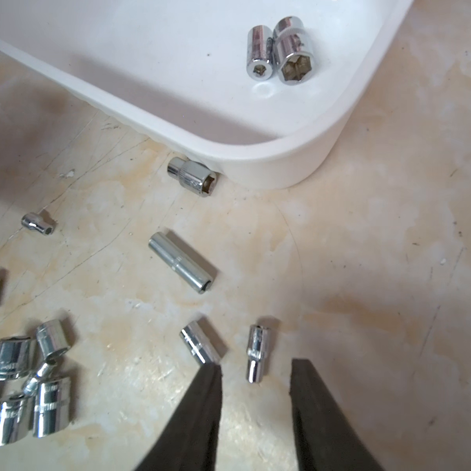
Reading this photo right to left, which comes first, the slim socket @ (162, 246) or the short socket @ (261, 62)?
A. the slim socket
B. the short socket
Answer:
B. the short socket
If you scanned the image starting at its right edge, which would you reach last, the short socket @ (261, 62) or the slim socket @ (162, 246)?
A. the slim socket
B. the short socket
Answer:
A. the slim socket
